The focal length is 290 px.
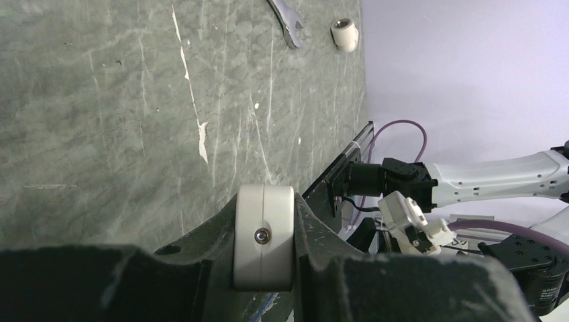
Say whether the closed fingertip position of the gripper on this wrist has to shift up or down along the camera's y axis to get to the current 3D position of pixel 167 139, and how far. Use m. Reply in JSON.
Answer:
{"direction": "up", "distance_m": 0.033}

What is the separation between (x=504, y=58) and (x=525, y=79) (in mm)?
59

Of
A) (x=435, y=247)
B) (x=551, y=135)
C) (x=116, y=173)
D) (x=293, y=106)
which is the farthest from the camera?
(x=551, y=135)

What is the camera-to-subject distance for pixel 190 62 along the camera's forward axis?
0.695ft

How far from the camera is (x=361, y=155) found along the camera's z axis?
68.3 centimetres

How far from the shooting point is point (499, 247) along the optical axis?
0.318 metres

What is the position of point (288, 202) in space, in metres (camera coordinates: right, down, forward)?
(0.002, 0.014, 0.102)

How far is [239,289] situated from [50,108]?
124 millimetres

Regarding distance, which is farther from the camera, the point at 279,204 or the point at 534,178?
the point at 534,178

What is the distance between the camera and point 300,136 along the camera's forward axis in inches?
15.21

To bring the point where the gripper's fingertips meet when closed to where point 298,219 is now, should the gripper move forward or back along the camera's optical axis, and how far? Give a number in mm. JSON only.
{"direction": "back", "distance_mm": 47}

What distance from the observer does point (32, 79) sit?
130mm

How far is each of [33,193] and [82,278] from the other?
13.4 cm

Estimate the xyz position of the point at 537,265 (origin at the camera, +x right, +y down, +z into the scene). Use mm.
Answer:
(259, 104, 292)

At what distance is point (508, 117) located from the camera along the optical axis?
2.071 ft

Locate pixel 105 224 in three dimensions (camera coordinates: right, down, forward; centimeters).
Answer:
(-10.0, 3.4, 16.1)

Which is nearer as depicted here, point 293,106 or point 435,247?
point 435,247

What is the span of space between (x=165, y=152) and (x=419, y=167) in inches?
16.82

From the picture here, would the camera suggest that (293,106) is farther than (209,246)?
Yes

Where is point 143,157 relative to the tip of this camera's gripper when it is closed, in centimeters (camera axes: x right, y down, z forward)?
(-8.2, -2.0, 3.1)

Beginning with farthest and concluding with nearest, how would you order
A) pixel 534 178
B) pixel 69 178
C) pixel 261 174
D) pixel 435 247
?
1. pixel 534 178
2. pixel 261 174
3. pixel 435 247
4. pixel 69 178

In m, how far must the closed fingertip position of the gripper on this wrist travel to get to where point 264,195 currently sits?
0.047

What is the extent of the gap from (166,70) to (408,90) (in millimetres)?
657

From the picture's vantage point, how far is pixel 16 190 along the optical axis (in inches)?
4.96

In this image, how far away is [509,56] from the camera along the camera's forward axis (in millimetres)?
595

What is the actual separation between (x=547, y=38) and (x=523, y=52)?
39 mm

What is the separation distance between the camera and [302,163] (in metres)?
0.392
